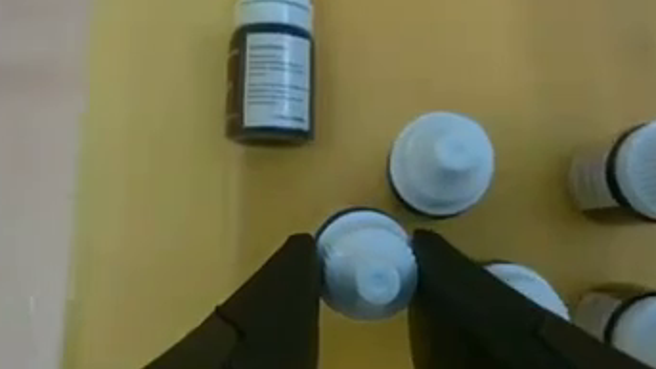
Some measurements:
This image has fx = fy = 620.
### If we want the small bottle at <272, 67> and the cap at <442, 159> less likely to touch, which way should the small bottle at <272, 67> be nudged sideways in the picture, left or right?
left

### Were the wrist camera rolled upside down about its lens axis, would the small bottle at <272, 67> show up to the right or left of the cap at <442, 159>?
right

### If the photo were read like a map with north at the top, which of the cap at <442, 159> or the small bottle at <272, 67> would be further south?
the cap

